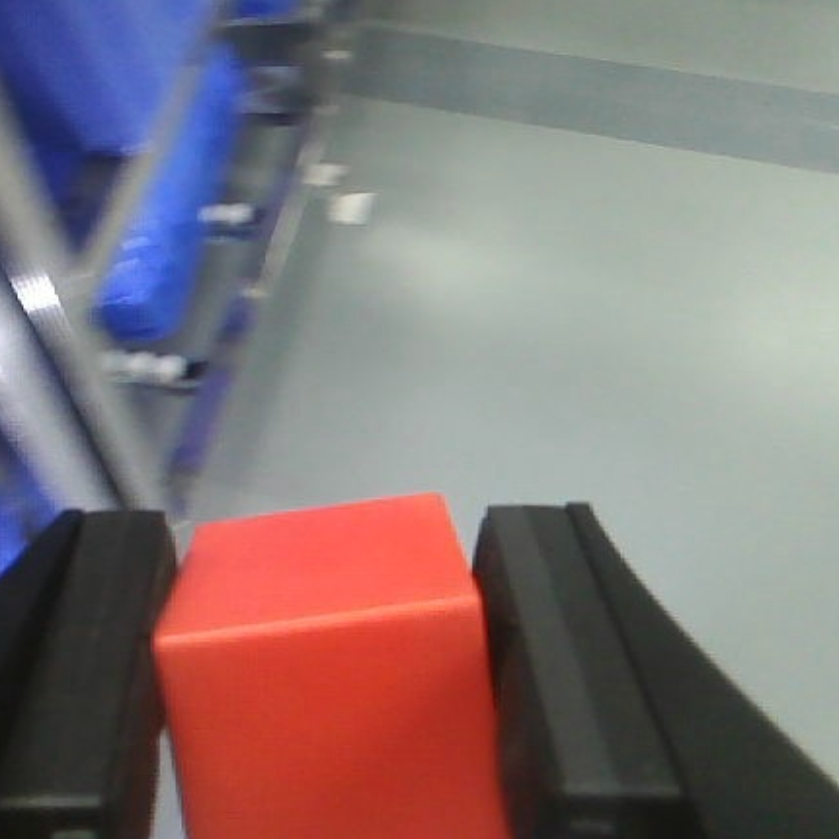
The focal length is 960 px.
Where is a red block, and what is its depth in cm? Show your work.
Pixel: (322, 633)
Edges: (166, 699), (486, 664)
Apparent span = sqrt((486 - 166)^2 + (699 - 664)^2) = 322 px
Physical span ≈ 3.4 cm
Depth = focal length * physical span / apparent span = 960 * 3.4 / 322 = 10.1 cm
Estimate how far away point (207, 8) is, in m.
0.742
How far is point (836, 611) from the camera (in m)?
1.127
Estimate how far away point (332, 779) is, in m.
0.104
